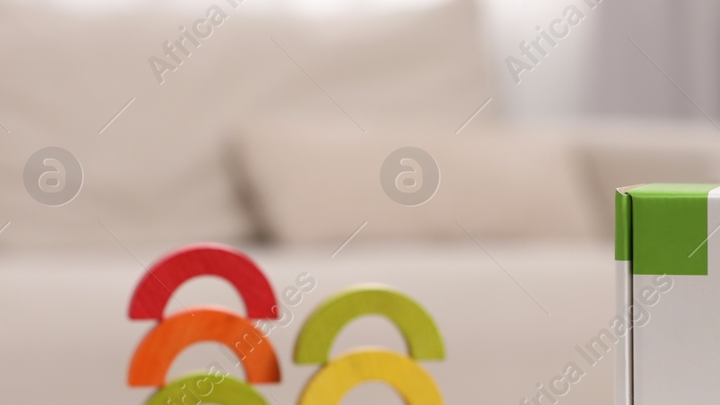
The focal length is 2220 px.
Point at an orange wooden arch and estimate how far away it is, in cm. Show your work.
Position in the image: (196, 332)
Endpoints: (134, 351), (271, 343)
Apparent size = √((271 − 134)² + (351 − 343)²) = 137 px
Physical size ≈ 7.1 cm
Distance = focal length × physical size ÷ apparent size = 2220 × 7.1 ÷ 137 = 115.1 cm
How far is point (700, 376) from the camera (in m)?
0.965
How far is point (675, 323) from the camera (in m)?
0.966
